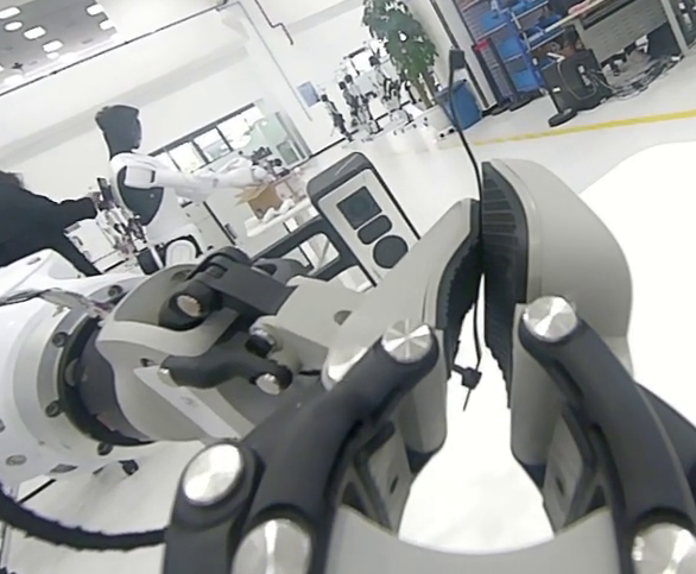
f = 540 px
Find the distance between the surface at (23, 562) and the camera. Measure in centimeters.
Somewhere near 265 cm.
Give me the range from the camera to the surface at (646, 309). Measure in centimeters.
It's 41 cm away.
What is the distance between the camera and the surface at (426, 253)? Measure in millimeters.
The camera is 107 mm from the surface at (426, 253).
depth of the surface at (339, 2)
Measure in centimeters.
Its depth is about 625 cm.
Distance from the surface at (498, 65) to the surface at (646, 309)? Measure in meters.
~4.52 m
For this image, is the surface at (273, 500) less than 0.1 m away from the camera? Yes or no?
Yes
